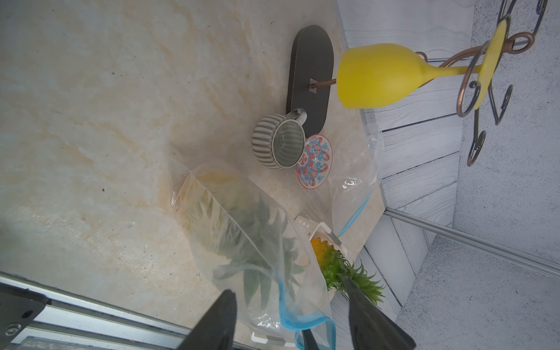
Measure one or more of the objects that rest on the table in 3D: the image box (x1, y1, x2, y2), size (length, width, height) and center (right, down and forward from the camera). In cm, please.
striped ceramic mug: [252, 108, 307, 169], [10.3, 9.9, 7.4], [-0.8, -6.9, 39.9] cm

